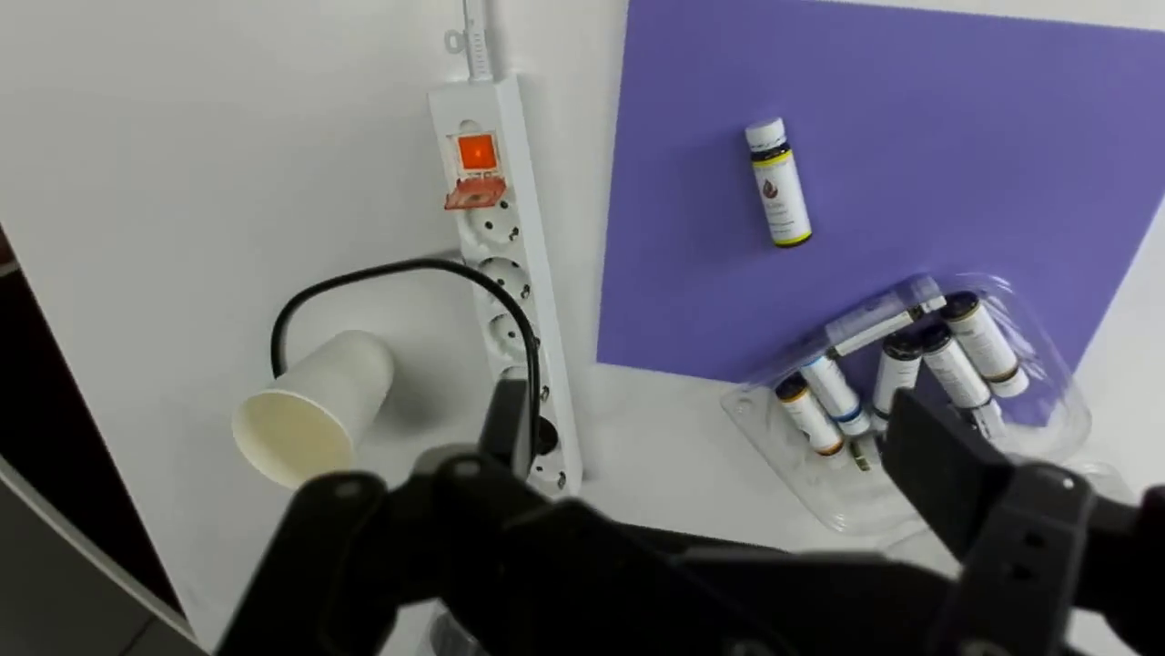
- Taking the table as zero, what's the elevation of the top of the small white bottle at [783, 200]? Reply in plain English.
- The top of the small white bottle at [783, 200] is 2.6 cm above the table.
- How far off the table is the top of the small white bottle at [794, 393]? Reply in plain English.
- Measured up from the table, the highest point of the small white bottle at [794, 393] is at 2.9 cm.
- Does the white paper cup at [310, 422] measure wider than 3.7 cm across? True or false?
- true
